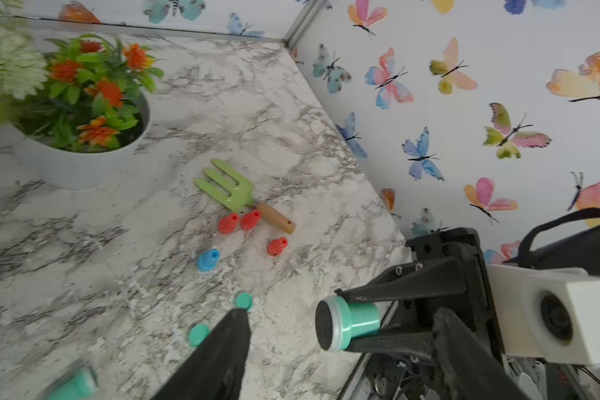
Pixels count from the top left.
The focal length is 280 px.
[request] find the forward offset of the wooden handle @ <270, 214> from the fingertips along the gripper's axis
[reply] 0.355 m
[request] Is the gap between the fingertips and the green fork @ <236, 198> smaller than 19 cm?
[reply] no
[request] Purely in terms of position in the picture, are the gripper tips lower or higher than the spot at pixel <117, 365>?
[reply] higher
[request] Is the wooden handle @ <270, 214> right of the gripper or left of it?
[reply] left
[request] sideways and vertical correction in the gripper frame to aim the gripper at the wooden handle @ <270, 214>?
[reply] 0.121 m to the left, 0.229 m down
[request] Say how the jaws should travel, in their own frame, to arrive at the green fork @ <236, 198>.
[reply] 0.179 m to the left, 0.200 m down, 0.359 m forward
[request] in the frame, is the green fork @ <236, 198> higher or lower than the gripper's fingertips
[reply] higher
